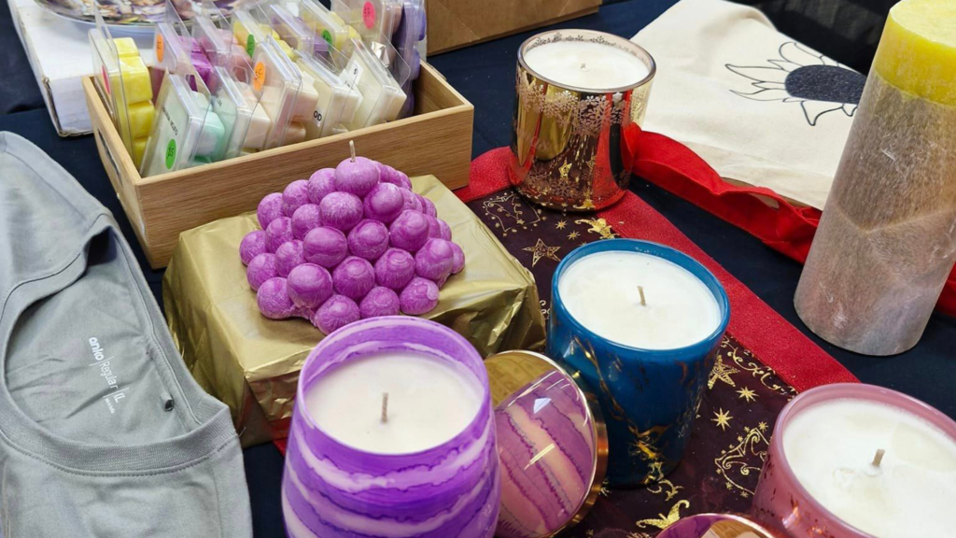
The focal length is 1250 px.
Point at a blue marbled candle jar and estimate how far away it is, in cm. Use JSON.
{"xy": [638, 374], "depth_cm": 64.2}
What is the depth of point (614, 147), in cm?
84.9
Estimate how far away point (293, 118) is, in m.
0.82
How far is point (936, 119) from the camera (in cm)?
68.1
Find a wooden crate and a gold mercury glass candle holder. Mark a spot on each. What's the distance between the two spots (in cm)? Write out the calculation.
Wooden crate: pixel (281, 165), depth ~ 80.3 cm
Gold mercury glass candle holder: pixel (573, 129), depth ~ 83.3 cm
Gap across the image ~ 19.3 cm
Depth gap = 83.3 - 80.3 = 3.0 cm
Straight-line distance = sqrt(gap across the image**2 + depth gap**2) = sqrt(19.3**2 + 3.0**2) = 19.5 cm
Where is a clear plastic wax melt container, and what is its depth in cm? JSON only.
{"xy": [123, 86], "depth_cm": 81.8}
